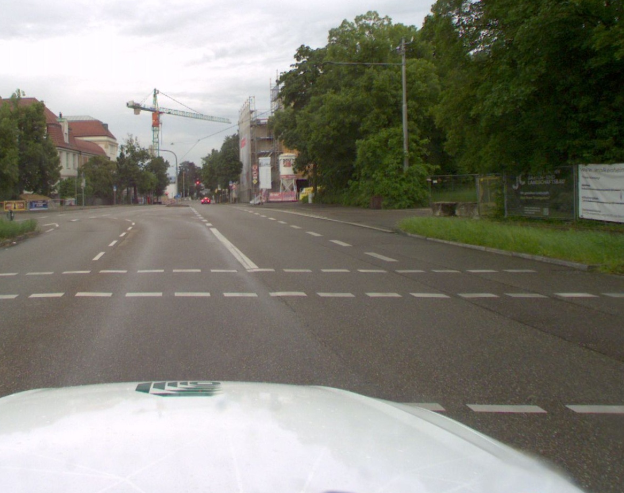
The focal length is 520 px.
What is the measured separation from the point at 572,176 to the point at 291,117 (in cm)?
3072

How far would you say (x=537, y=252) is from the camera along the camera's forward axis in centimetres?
1304

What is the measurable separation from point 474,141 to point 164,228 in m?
12.4

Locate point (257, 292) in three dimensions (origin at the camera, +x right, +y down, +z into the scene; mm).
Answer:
(-849, 665, 7820)

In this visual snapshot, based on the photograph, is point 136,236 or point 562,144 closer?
point 136,236

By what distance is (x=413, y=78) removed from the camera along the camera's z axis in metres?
39.1

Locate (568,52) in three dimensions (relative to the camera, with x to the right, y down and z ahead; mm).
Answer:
(7221, -5747, 17313)

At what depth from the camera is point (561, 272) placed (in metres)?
11.0

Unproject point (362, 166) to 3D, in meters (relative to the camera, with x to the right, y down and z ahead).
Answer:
(3.24, -5.70, 39.17)

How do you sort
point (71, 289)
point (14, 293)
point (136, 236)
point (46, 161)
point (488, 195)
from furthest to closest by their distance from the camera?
point (46, 161) > point (488, 195) > point (136, 236) > point (71, 289) > point (14, 293)

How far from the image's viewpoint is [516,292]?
345 inches

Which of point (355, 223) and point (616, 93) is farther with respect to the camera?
point (355, 223)

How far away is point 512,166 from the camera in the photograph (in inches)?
821

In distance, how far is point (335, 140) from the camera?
4321 cm

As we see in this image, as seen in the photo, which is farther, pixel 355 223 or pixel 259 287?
pixel 355 223

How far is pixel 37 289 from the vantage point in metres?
7.33

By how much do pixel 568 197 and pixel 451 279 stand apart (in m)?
12.2

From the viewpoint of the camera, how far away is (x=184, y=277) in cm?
879

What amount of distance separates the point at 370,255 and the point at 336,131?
89.2ft

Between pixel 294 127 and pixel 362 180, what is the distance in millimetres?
13358

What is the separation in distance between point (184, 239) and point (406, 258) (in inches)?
251

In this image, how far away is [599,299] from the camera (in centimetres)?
852

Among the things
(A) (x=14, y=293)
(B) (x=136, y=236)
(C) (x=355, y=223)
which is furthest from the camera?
(C) (x=355, y=223)
